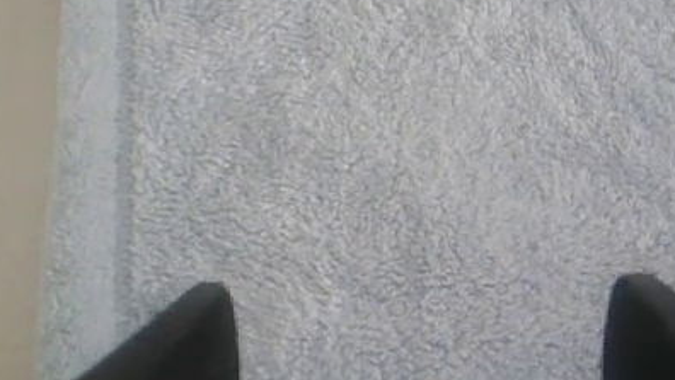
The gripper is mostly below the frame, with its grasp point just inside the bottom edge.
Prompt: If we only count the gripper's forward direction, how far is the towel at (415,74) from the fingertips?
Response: 6.6in

